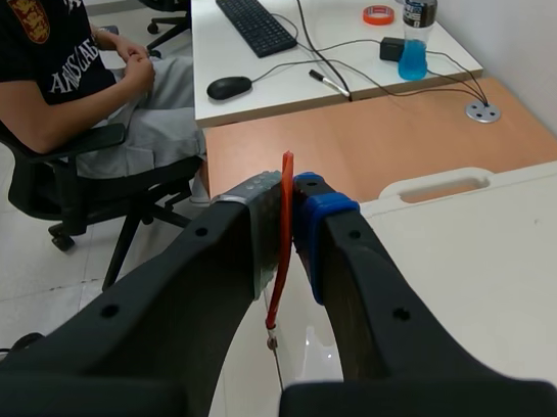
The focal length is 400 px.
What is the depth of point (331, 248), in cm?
9.1
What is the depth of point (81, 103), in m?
0.960
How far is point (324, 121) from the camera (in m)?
0.873
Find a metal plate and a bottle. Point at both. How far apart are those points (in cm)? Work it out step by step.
Metal plate: at (482, 113), depth ≈ 86.0 cm
Bottle: at (421, 4), depth ≈ 81.8 cm
Offset in the image plane ≈ 26.0 cm
Depth offset = 86.0 - 81.8 = 4.2 cm
Distance = √(offset in the image plane² + depth offset²) = √(26.0² + 4.2²) = 26.3 cm
